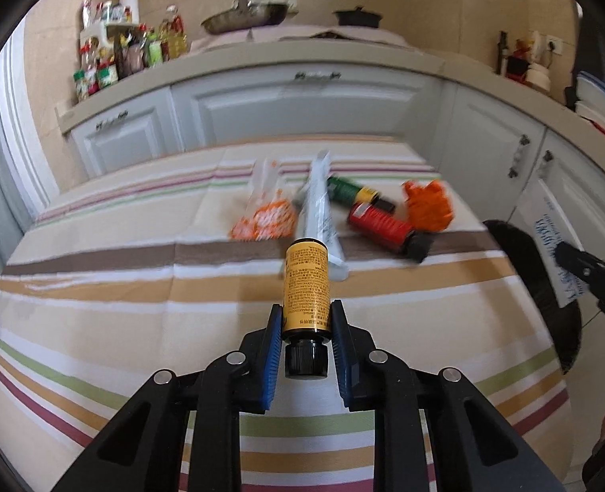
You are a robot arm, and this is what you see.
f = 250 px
Query: how far away is pixel (482, 252) from the camera in this shot
Result: ~0.18 meters
Query: Measure the straight-line distance from pixel (482, 252) to pixel (334, 318).
Result: ~0.17 meters
Query: Is the distance from the camera to pixel (381, 121) smaller than the distance from the camera to pixel (481, 252)?
Result: no
Query: Please compute the straight-line distance between pixel (373, 160) and pixel (381, 121).
Result: ~0.46 meters
Query: How much larger is the depth of pixel (320, 93) than that of pixel (346, 260)?
Result: ~0.39 meters
Query: Kindly provide the distance between pixel (320, 93) and pixel (481, 252).
Result: ~0.59 meters
